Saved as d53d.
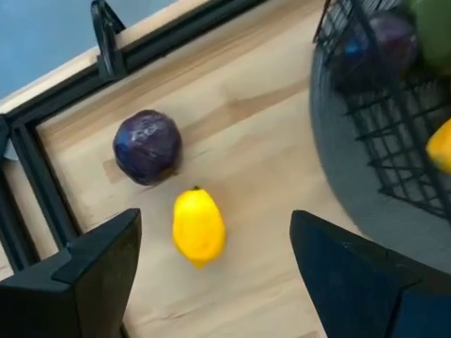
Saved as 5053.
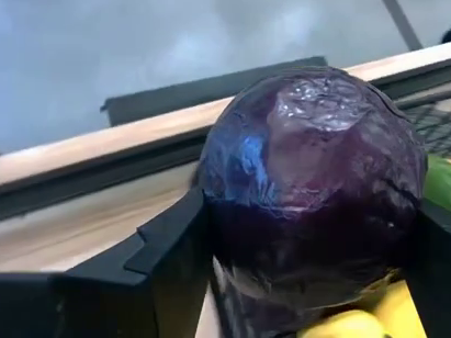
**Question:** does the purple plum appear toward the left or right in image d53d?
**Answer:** left

